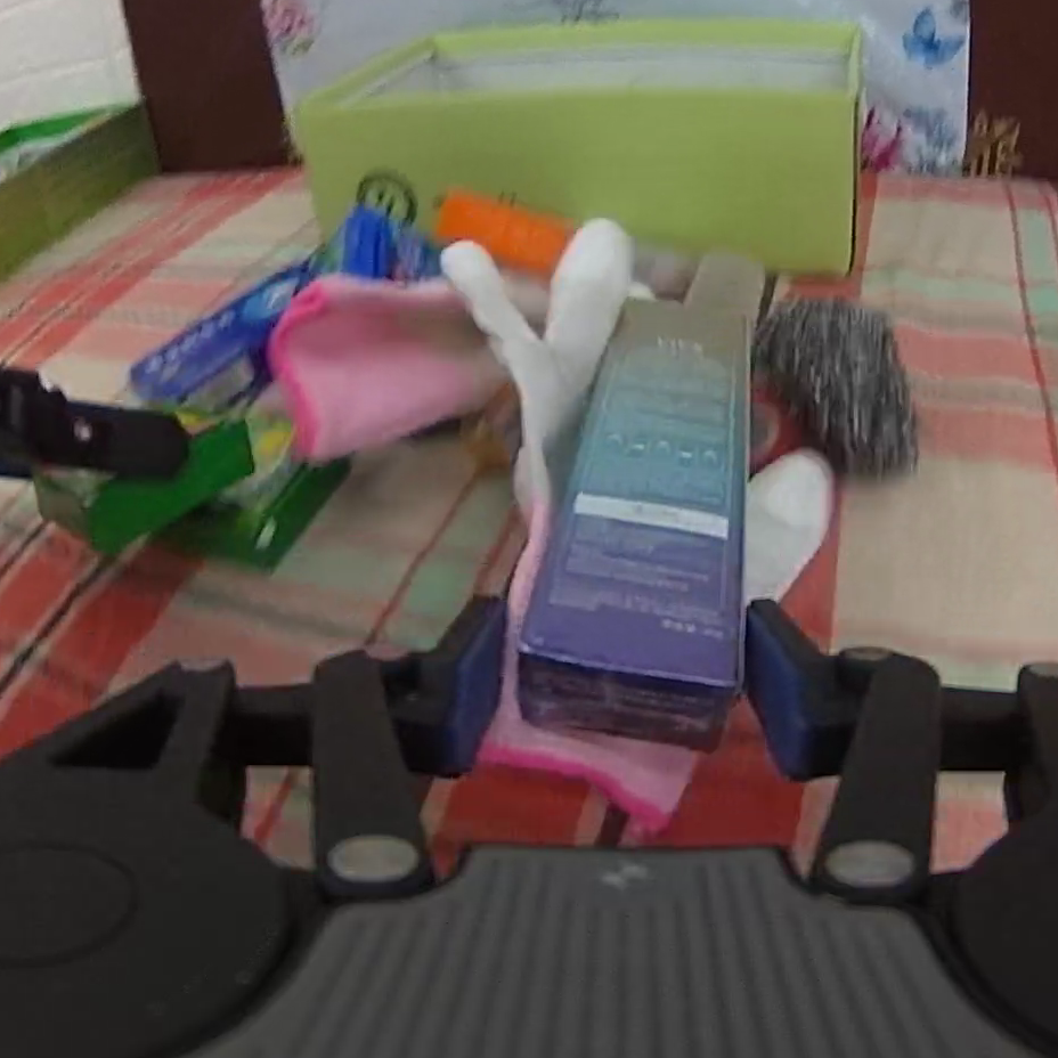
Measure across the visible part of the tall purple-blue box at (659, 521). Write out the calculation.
True size ≈ 3.2 cm
Endpoints: (556, 507), (743, 534)
Size in the image = √((743 − 556)² + (534 − 507)²) = 189 px
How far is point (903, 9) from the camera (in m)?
0.440
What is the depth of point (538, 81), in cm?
50.9
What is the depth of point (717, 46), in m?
0.465
